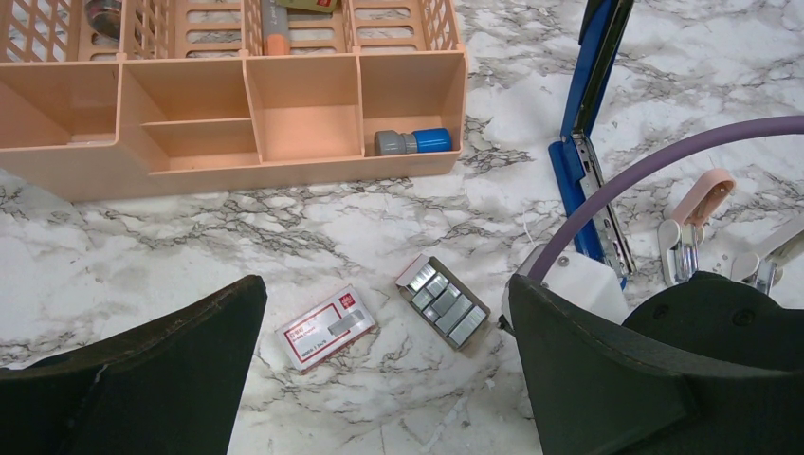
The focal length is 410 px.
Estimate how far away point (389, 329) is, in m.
0.334
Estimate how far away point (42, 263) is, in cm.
31.4
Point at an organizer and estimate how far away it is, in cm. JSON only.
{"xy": [166, 113], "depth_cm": 32.9}
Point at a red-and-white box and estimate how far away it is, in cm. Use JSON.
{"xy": [333, 324], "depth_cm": 31.4}
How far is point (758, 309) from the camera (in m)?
0.122
